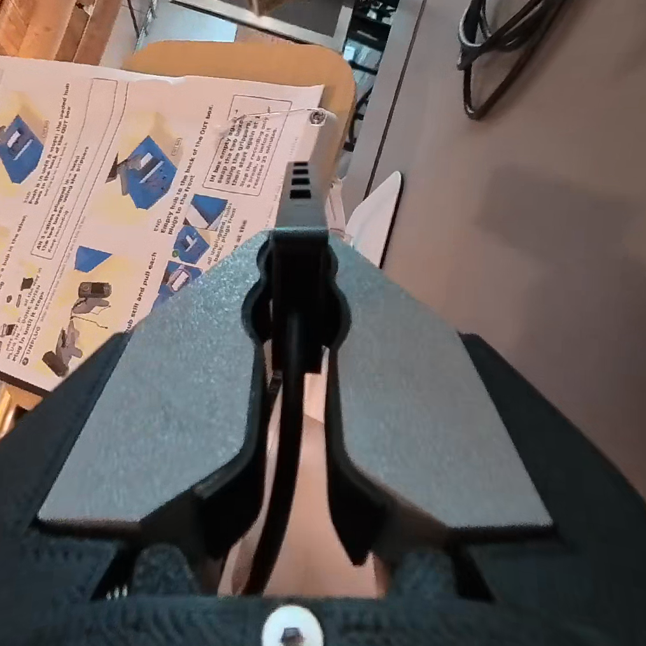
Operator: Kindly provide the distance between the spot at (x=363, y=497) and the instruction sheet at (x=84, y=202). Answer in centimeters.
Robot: 43.2 cm
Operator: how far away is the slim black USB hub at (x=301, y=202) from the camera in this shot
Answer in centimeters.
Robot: 12.3 cm
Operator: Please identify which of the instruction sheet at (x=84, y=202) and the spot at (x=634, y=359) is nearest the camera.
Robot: the spot at (x=634, y=359)
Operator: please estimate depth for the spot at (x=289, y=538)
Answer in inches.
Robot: 17.3 in
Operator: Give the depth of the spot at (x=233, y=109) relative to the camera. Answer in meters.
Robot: 0.401 m
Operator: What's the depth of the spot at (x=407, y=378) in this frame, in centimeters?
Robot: 8.7 cm
